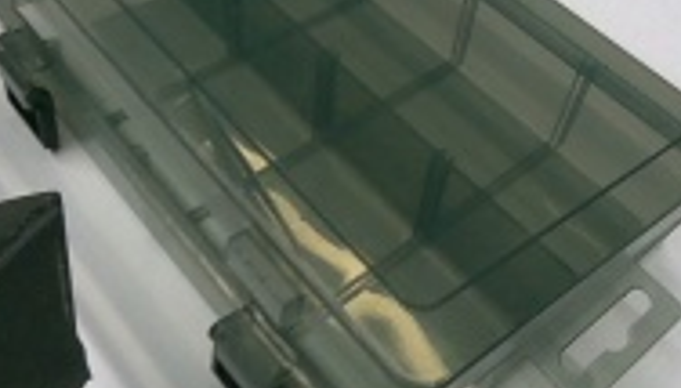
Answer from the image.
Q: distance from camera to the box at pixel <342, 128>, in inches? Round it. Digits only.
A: 10
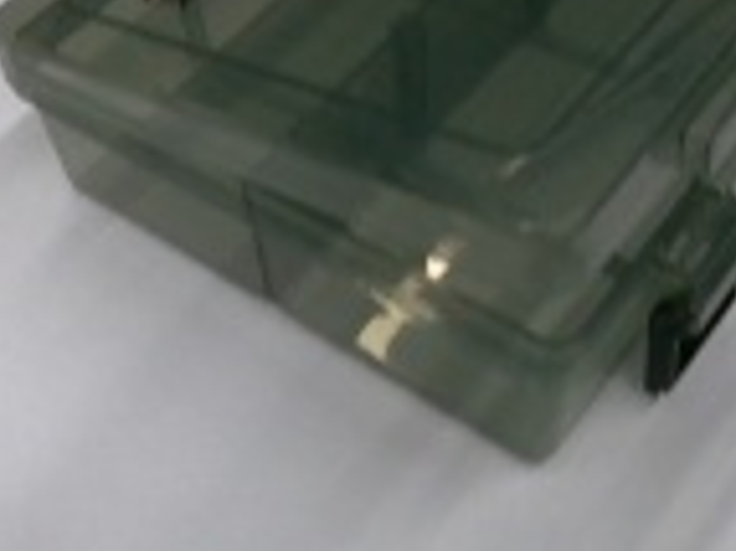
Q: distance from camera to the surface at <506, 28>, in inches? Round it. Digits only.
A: 10
